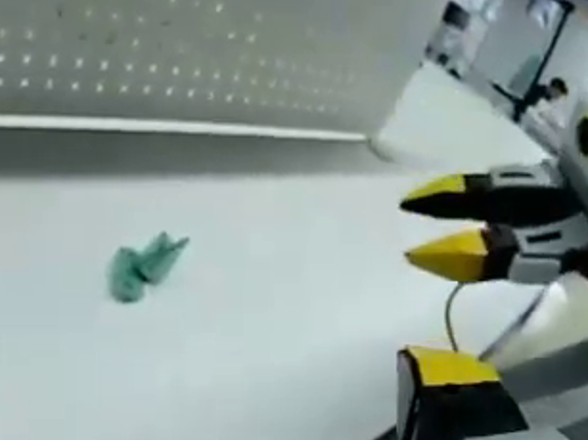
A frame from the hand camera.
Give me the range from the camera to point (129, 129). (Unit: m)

0.41

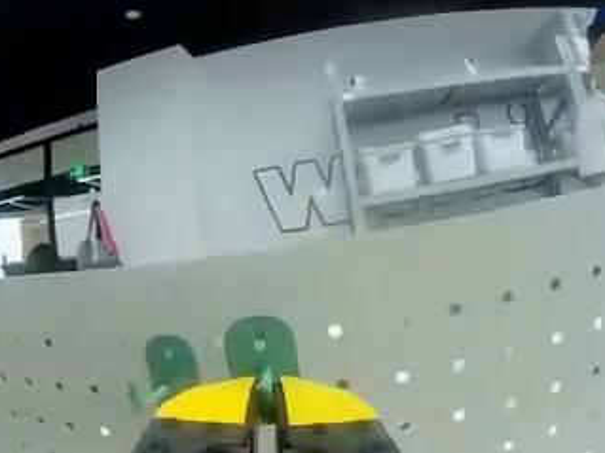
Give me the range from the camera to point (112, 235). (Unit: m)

2.63

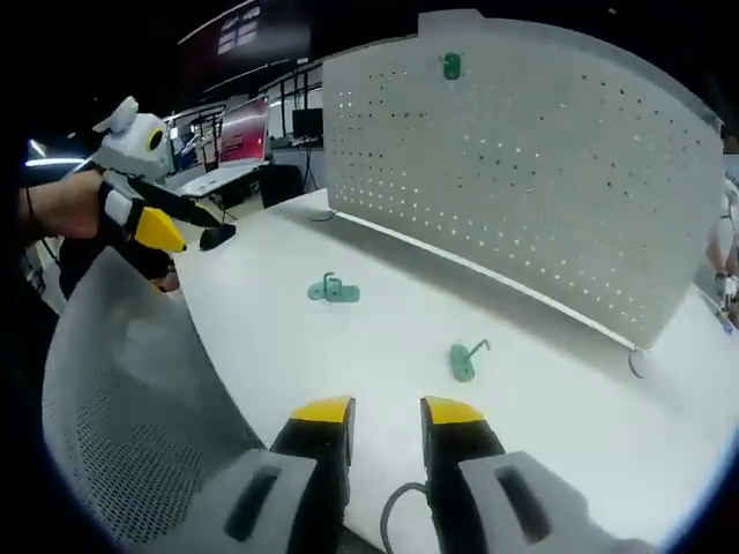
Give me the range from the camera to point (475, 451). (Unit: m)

0.06

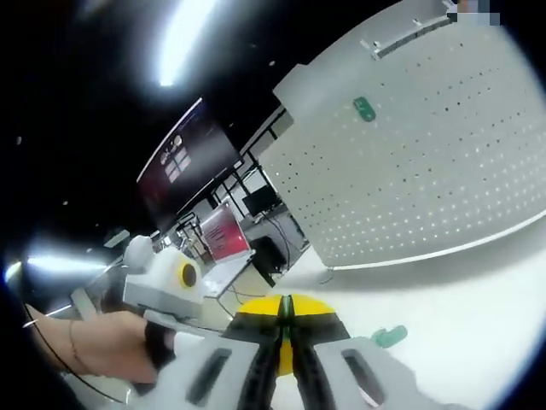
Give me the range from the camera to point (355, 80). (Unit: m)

0.22

